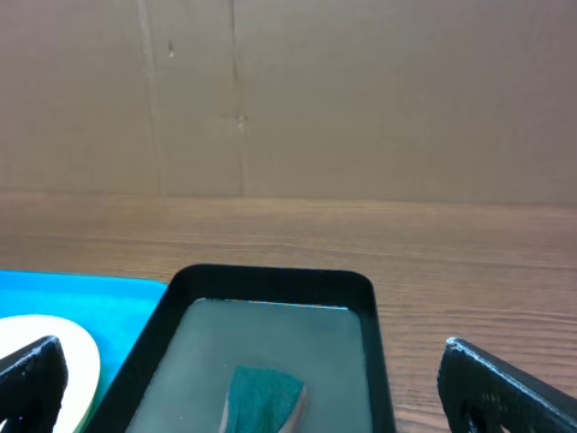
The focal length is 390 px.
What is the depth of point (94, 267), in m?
0.48
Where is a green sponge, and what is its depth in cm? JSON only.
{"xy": [266, 402], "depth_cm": 26.0}
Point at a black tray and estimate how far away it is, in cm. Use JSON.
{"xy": [266, 284], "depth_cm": 38.6}
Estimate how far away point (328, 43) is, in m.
0.54
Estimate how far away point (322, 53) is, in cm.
54.1
